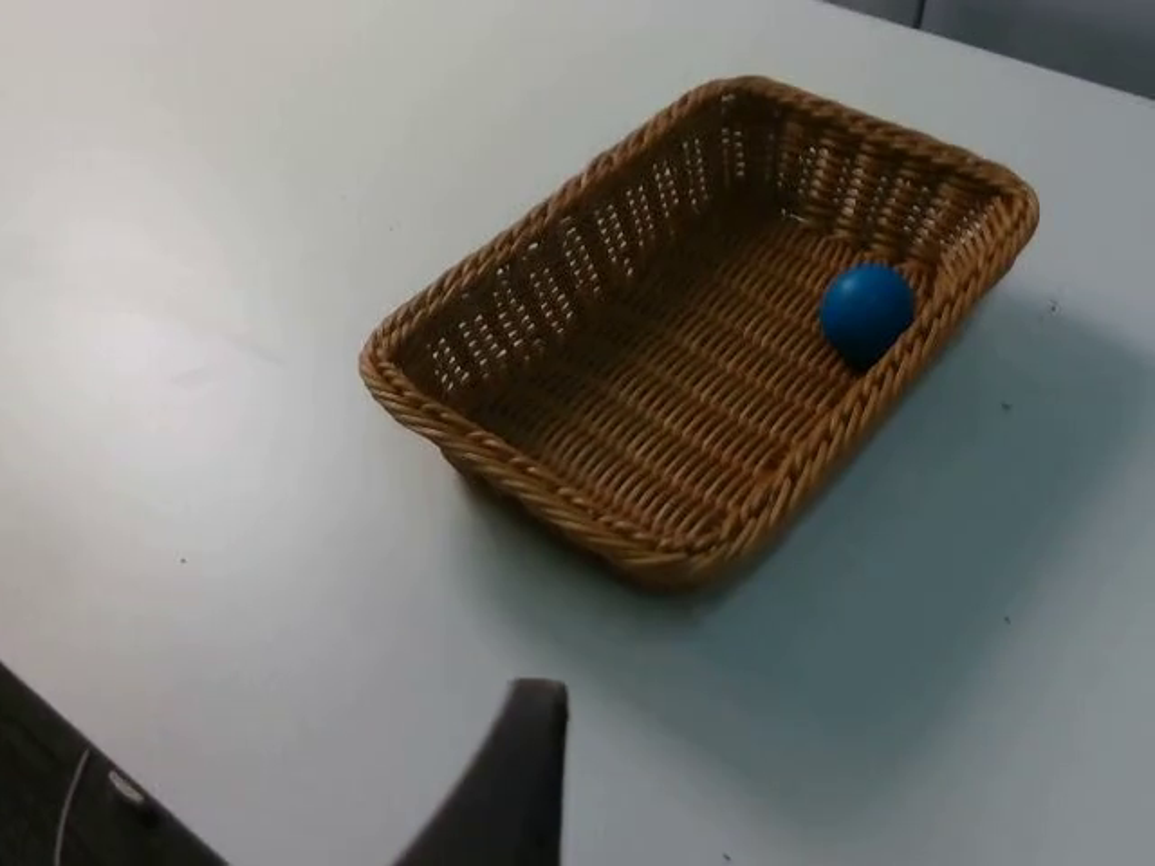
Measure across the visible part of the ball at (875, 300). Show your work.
Real span ≈ 4.6 cm
Edge pixels: (830, 346), (901, 274)
Span in the image = √((901 - 830)² + (346 - 274)²) = 101 px
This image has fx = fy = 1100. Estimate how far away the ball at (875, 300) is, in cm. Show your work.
Depth = focal length · real span / span in the image = 1100 · 4.6 / 101 = 50.1 cm
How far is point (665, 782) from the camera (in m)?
0.40
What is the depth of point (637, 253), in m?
0.58
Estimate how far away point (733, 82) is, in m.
0.59
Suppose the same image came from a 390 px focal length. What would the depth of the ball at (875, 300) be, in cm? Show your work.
Depth = focal length · real span / span in the image = 390 · 4.6 / 101 = 17.8 cm
